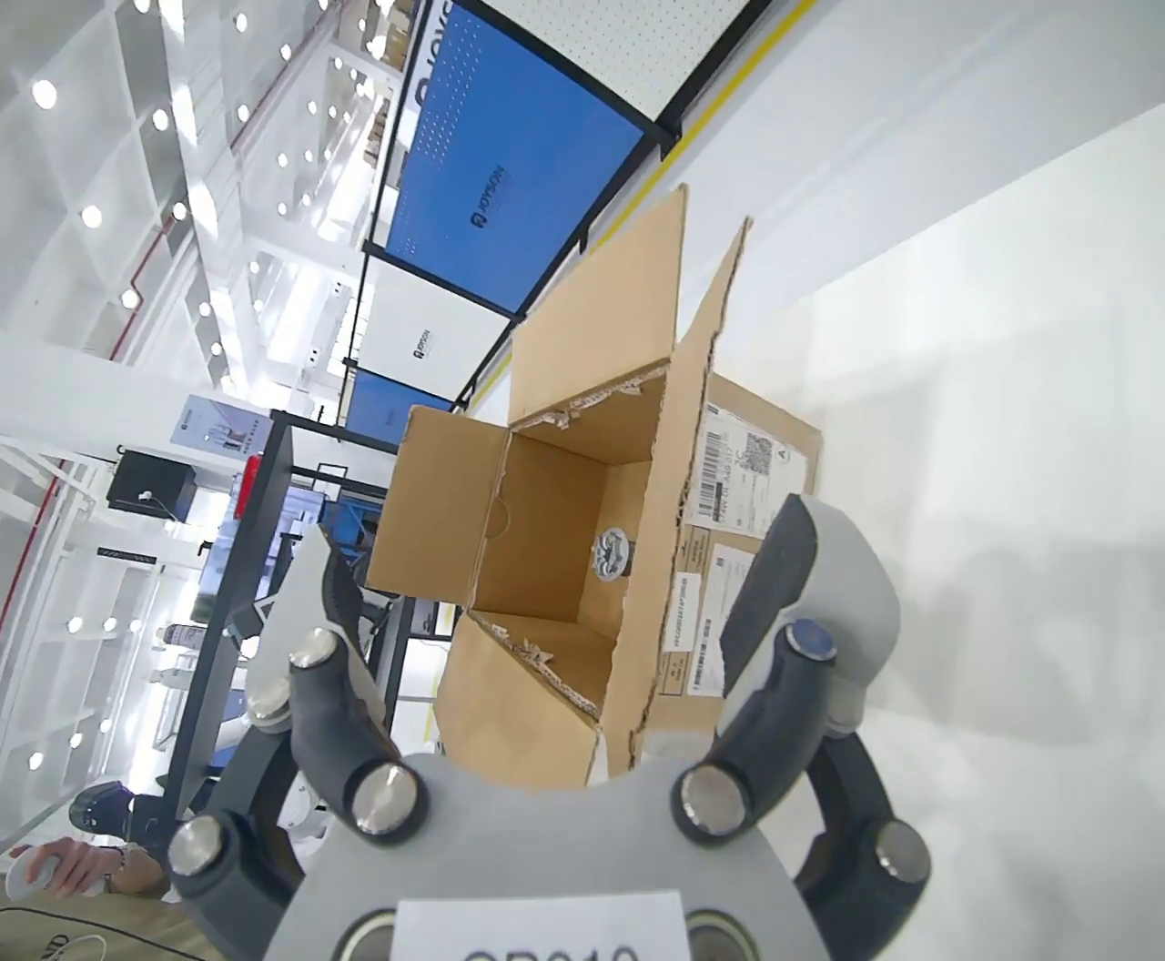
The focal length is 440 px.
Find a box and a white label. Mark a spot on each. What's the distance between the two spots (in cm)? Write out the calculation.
Box: pixel (616, 425), depth: about 43.7 cm
White label: pixel (730, 565), depth: about 28.6 cm
Gap in the image plane: about 12.2 cm
Depth gap = 43.7 - 28.6 = 15.1 cm
Distance = sqrt(gap in the image plane^2 + depth gap^2) = sqrt(12.2^2 + 15.1^2) = 19.4 cm
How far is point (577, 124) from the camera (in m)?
2.019
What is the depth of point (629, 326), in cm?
33.0
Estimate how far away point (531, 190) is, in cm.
236.6
